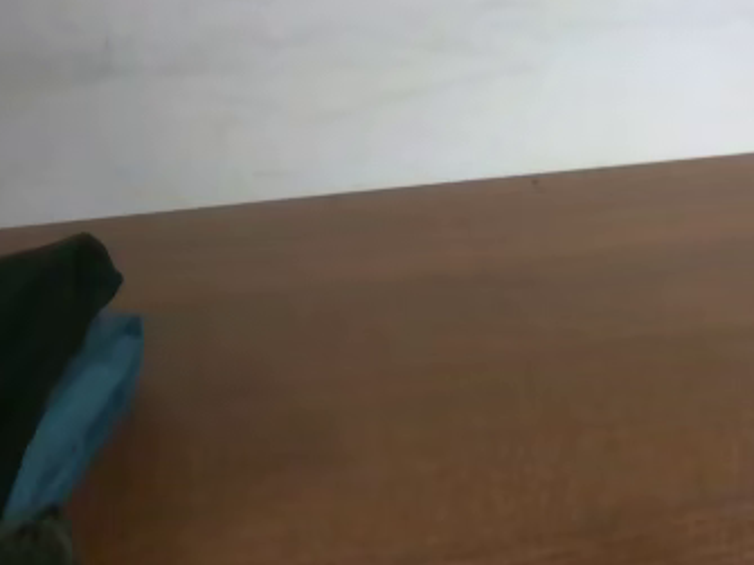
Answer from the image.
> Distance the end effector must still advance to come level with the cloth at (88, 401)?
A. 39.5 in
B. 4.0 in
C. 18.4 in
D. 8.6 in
D.
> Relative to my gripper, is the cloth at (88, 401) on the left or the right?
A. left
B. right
A.
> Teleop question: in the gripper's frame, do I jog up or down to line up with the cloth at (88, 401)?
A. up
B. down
B.
